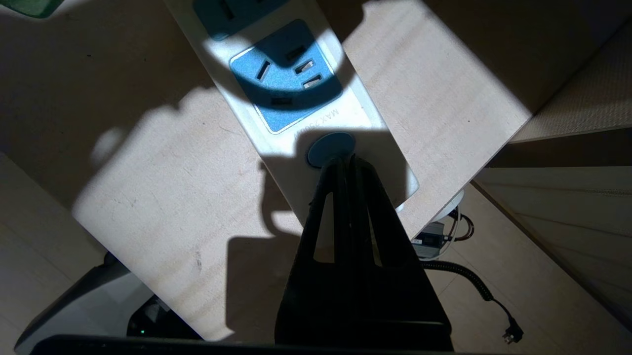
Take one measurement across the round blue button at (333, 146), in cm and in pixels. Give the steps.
Actual size ≈ 2.1 cm
Edge pixels: (306, 159), (354, 138)
Apparent size = √((354 - 306)² + (159 - 138)²) = 52 px
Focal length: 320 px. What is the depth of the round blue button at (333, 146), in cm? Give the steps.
Depth = focal length × actual size / apparent size = 320 × 2.1 / 52 = 12.9 cm
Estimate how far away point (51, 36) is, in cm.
16.1
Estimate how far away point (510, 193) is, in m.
0.850
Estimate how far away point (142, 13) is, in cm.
16.6
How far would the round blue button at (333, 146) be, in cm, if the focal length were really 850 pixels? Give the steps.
Depth = focal length × actual size / apparent size = 850 × 2.1 / 52 = 34.3 cm
